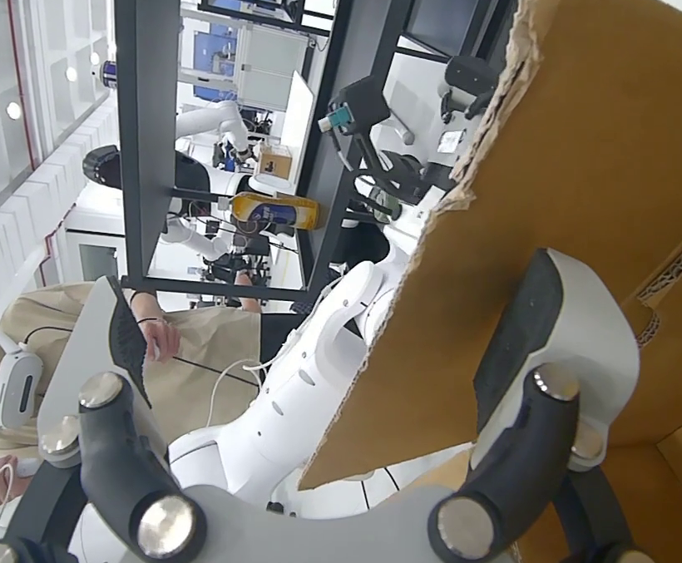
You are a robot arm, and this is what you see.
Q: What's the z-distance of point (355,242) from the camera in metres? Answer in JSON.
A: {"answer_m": 1.467}
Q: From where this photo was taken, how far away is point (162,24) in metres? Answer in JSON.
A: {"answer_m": 0.572}
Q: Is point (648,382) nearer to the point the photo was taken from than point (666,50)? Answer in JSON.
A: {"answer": false}
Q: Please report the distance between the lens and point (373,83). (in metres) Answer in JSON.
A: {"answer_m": 0.293}
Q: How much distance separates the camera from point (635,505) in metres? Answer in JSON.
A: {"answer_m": 0.242}
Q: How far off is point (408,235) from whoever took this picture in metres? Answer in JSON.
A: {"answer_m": 0.321}
